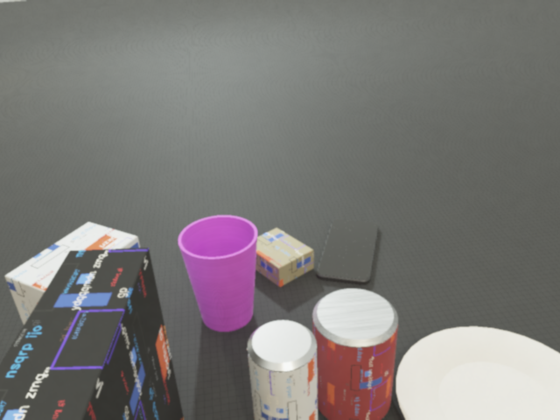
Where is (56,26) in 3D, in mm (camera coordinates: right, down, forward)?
(-1064, -872, 2430)

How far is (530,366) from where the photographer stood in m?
0.524

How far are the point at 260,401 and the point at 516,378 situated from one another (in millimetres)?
277

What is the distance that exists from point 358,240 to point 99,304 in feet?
1.504

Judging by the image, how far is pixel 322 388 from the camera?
0.469m

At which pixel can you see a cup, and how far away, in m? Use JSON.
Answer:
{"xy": [221, 275], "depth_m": 0.542}

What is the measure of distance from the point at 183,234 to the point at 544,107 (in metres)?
0.971

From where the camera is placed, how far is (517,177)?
89.5 cm

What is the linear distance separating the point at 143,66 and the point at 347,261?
1259 mm

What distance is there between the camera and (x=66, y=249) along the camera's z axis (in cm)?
45.4

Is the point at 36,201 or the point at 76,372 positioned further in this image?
the point at 36,201

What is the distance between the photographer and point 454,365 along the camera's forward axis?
20.97 inches

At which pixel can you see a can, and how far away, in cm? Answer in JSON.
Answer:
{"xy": [354, 354], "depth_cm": 42.7}

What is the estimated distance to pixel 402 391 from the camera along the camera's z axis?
49.5 cm

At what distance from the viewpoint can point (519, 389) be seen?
504mm

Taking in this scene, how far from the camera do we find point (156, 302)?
41.0 centimetres

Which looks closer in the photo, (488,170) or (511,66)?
(488,170)

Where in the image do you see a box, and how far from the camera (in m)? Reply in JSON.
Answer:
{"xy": [282, 257], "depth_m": 0.665}

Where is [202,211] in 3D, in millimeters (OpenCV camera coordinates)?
(-127, 2, 840)
